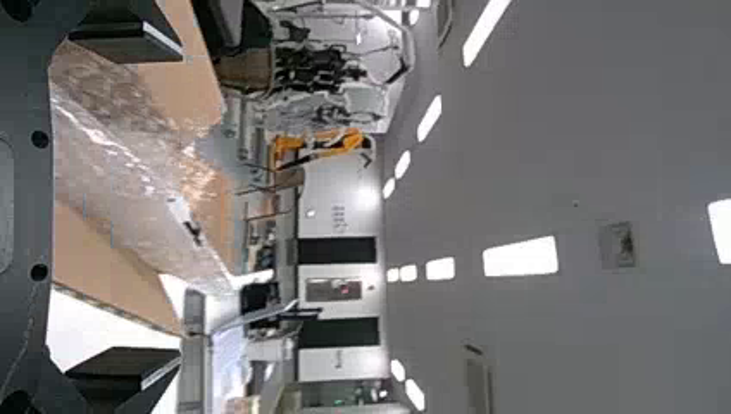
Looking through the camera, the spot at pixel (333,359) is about 8.16 m away.
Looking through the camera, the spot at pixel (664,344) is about 1.79 m away.
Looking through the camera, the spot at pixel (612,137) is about 2.12 m away.
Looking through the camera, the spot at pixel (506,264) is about 3.43 m away.
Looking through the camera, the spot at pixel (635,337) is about 1.97 m away.
